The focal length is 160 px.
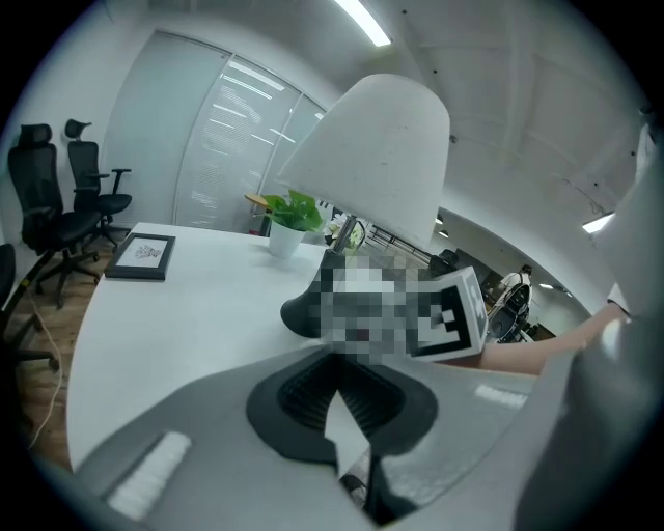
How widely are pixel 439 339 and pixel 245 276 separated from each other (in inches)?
13.21

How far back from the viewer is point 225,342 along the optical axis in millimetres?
166

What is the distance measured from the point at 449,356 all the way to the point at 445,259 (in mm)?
2601

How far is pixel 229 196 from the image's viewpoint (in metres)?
1.732

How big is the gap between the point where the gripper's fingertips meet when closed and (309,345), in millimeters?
143

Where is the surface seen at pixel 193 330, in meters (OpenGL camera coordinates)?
(-0.180, -0.080, -0.153)

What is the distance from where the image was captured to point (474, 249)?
321.6 centimetres

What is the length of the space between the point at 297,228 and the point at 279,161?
6.963 feet

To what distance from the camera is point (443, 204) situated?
2.964m

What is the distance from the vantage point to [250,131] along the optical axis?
1.429 m

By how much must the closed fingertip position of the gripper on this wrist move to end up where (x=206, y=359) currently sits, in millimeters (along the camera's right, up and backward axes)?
(-152, -51, -24)

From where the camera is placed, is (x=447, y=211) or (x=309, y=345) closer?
(x=309, y=345)

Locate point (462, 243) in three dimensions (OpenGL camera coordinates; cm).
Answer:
(345.9, 66.3, -351.7)

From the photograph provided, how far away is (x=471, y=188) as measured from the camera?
249.1 cm

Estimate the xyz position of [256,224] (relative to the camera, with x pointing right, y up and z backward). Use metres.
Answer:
(-1.159, 0.651, -2.177)

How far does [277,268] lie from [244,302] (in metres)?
0.163

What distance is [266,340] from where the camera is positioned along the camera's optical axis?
0.200m

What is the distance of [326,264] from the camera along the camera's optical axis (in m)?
0.232

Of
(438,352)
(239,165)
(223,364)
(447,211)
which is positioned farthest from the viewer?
(447,211)

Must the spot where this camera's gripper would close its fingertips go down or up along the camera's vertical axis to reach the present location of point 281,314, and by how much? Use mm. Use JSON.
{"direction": "down", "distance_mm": 26}

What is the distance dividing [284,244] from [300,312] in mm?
245

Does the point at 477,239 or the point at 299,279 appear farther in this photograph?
the point at 477,239

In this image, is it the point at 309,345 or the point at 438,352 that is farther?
the point at 309,345

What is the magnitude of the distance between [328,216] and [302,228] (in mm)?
2664

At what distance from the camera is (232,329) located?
18.8 cm

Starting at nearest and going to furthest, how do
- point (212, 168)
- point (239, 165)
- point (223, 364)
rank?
point (223, 364), point (212, 168), point (239, 165)

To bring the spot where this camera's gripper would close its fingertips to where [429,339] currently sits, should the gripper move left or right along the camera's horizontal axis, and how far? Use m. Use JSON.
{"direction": "right", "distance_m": 0.066}
